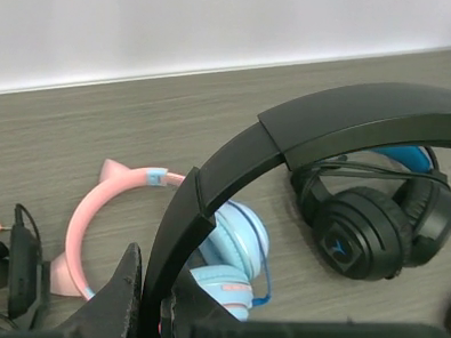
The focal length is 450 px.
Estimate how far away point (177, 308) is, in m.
0.095
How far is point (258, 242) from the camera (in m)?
0.439
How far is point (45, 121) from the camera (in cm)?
55.4
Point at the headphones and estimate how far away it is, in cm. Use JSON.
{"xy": [371, 234], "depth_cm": 43.2}
